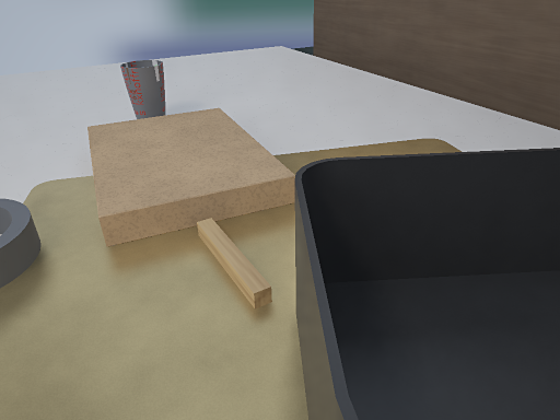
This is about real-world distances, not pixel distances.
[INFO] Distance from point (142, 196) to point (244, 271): 4.2 inches
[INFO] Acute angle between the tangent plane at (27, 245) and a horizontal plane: 90 deg
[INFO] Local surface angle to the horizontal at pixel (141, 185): 0 deg
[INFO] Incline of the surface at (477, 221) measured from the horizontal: 90 deg
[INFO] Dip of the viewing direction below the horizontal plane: 30 deg
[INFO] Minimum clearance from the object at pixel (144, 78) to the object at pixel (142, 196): 1.2 inches
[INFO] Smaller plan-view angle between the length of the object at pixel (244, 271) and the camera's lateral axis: 60 deg
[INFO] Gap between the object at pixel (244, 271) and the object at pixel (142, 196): 0.5 inches
